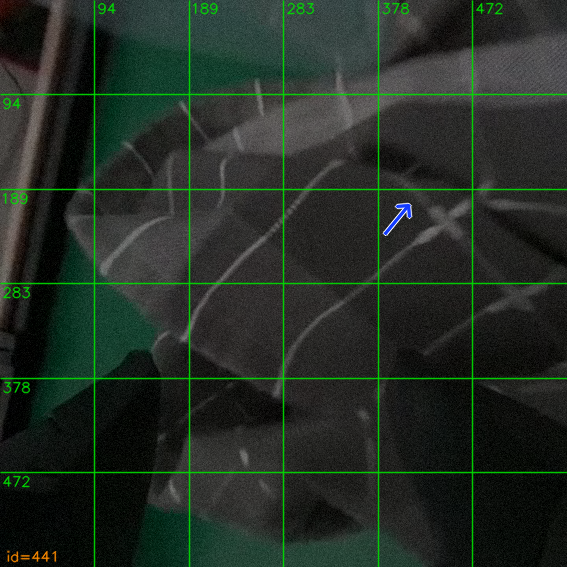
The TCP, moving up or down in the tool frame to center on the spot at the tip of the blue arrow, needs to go 3 centimeters up.
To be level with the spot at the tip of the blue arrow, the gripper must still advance 4 centimeters.
